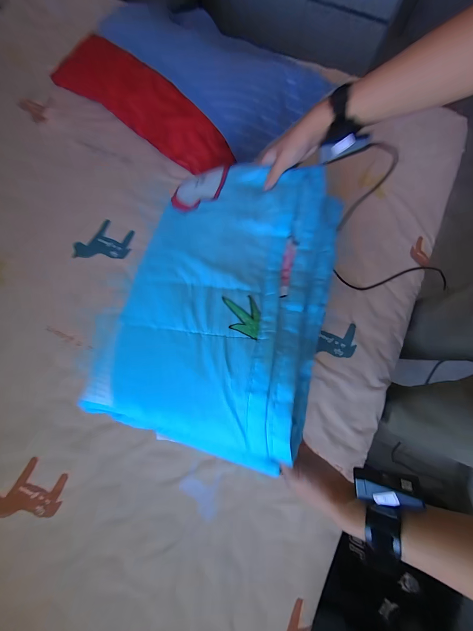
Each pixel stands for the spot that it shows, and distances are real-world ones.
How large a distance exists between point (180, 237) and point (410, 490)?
1.511 ft

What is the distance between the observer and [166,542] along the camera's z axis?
0.516 m

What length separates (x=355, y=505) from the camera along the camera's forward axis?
31.5 centimetres

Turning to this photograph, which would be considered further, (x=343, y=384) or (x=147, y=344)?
(x=343, y=384)

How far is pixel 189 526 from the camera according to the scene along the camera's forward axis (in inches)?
20.74

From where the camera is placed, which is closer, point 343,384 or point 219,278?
point 219,278

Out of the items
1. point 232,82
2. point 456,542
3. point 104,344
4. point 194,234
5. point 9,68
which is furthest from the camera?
point 9,68

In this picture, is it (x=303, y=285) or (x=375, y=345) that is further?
(x=375, y=345)

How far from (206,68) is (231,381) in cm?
82.9

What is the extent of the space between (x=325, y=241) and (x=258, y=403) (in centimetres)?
30.2

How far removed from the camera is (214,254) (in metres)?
0.406

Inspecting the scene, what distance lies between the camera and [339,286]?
2.118 feet

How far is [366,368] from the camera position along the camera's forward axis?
60.8 centimetres

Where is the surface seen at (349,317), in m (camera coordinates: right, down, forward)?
(0.286, 0.005, 0.639)

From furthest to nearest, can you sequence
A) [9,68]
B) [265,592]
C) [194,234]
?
1. [9,68]
2. [265,592]
3. [194,234]

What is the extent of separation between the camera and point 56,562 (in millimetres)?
501

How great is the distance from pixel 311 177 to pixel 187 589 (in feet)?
2.731

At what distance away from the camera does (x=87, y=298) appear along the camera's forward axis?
646 mm

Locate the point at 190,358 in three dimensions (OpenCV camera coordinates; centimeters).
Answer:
(-6.2, 5.8, 34.1)

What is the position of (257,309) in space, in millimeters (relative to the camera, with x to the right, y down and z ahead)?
(29, -9, 358)

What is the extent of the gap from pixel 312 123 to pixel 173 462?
69.2 centimetres

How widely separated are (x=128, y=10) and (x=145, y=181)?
571mm

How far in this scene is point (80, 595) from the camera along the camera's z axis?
18.97 inches
